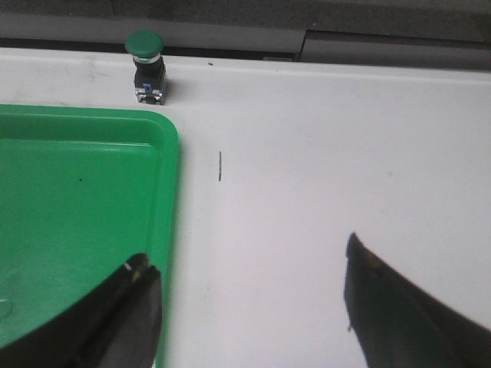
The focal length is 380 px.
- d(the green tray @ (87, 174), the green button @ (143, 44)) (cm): 14.1
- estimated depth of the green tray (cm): 37.6
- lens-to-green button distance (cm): 38.0
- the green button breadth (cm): 3.7
